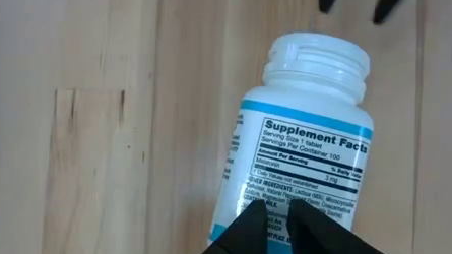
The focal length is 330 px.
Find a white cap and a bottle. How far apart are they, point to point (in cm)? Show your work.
White cap: pixel (320, 55), depth ≈ 10.2 cm
Bottle: pixel (304, 128), depth ≈ 10.2 cm
Gap across the image ≈ 2.3 cm
Depth gap = 10.2 - 10.2 = 0.0 cm
Total distance = √(gap across the image² + depth gap²) = √(2.3² + 0.0²) = 2.3 cm
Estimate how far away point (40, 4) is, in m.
0.167
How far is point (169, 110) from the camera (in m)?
0.155
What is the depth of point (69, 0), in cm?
16.5
